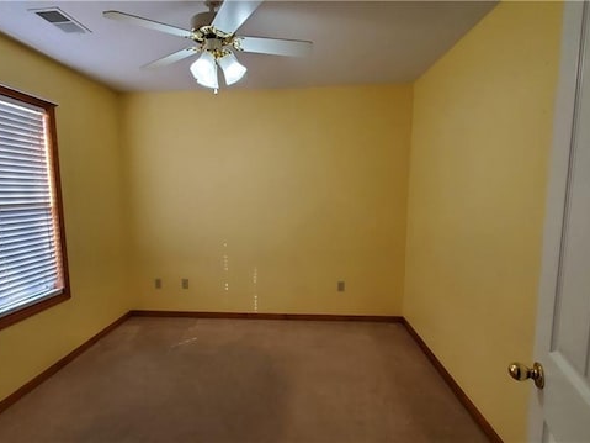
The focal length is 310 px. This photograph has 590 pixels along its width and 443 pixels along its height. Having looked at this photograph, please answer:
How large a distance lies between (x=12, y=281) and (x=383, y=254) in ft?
10.2

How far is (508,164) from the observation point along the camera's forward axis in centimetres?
169

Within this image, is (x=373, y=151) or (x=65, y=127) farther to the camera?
(x=373, y=151)

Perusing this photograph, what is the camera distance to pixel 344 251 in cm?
327

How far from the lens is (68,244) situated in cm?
247

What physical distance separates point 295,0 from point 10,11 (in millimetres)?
1574

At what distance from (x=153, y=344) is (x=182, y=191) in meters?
1.52

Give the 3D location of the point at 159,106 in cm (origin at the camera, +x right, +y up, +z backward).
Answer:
(-141, 118, -310)

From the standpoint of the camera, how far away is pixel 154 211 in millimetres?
3244

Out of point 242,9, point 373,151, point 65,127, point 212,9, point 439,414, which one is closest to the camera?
point 242,9

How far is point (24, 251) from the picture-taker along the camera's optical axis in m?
2.10

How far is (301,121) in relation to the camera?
123 inches

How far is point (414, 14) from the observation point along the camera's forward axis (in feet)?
5.83

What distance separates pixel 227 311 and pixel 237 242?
2.57 ft

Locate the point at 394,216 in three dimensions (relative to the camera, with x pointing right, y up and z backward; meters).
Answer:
(1.00, 0.05, -3.20)

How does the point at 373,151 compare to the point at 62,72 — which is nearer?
the point at 62,72

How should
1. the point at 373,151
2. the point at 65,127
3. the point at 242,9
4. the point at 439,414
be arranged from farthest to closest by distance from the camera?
the point at 373,151, the point at 65,127, the point at 439,414, the point at 242,9

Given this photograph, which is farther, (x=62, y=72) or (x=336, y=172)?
(x=336, y=172)

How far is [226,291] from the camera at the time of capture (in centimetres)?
335

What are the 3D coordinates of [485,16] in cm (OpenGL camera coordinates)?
(109, 117, -184)

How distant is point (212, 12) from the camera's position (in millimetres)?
1552

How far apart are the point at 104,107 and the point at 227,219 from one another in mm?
1598

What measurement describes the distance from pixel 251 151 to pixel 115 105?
1.48 m
